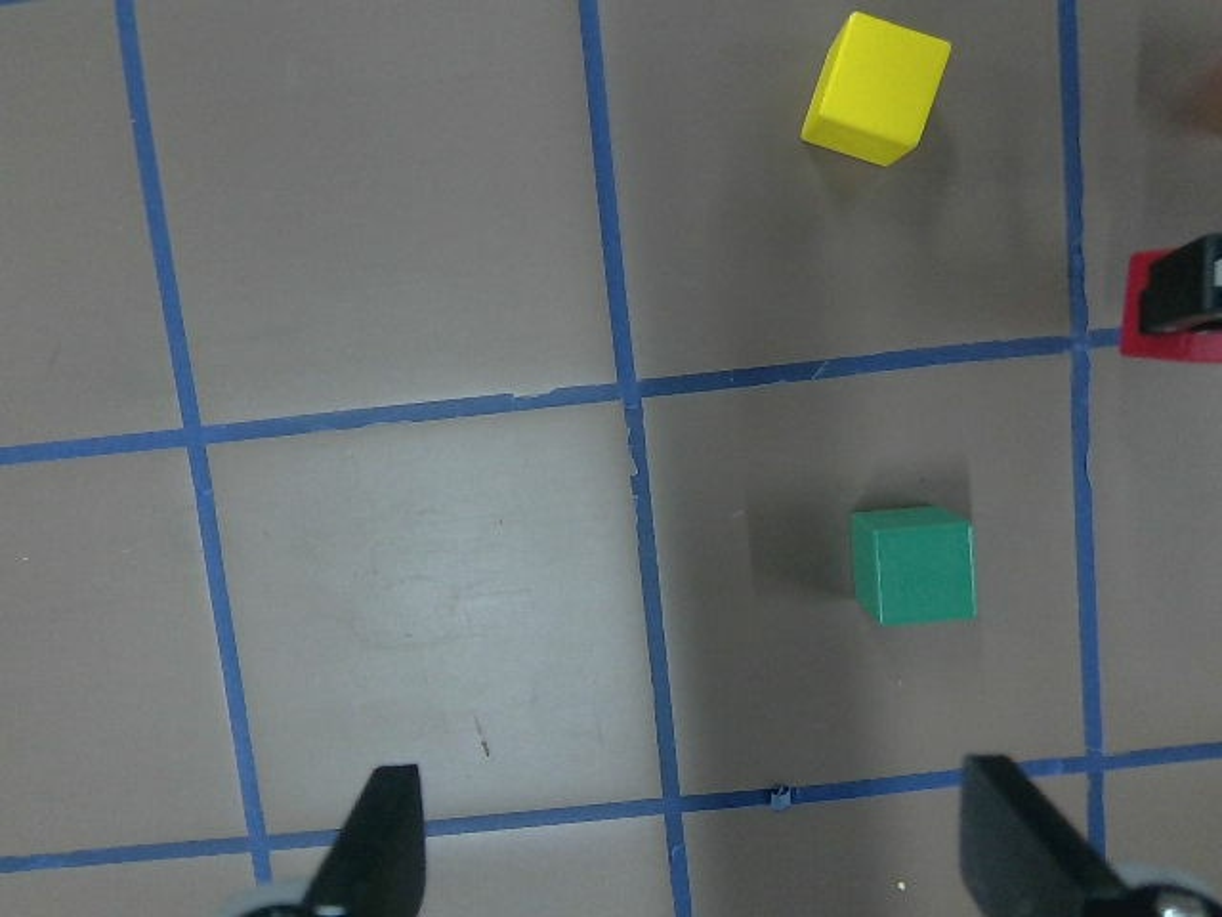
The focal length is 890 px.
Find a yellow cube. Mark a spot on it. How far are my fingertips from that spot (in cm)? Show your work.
Where the fingertips would meet: pixel (684, 779), depth ≈ 16.0 cm
Yellow cube: pixel (881, 77), depth ≈ 40.8 cm
Ahead = object depth − fingertip depth = 40.8 − 16.0 = 24.8 cm
Right of the fingertips ≈ 11.0 cm
Down from the fingertips ≈ -23.5 cm
Straight-line distance = √(ahead² + right² + down²) = √(24.8² + 11.0² + (-23.5)²) = 35.9 cm
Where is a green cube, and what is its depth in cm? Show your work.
Pixel: (913, 568)
Edge pixels: (853, 570), (971, 561)
Size in pixels = √((971 − 853)² + (570 − 561)²) = 118 px
Actual size ≈ 6.0 cm
Distance from the camera = focal length × actual size ÷ size in pixels = 890 × 6.0 ÷ 118 = 45.3 cm
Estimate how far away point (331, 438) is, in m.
0.482
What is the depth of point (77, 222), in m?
0.469
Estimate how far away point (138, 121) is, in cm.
46.2
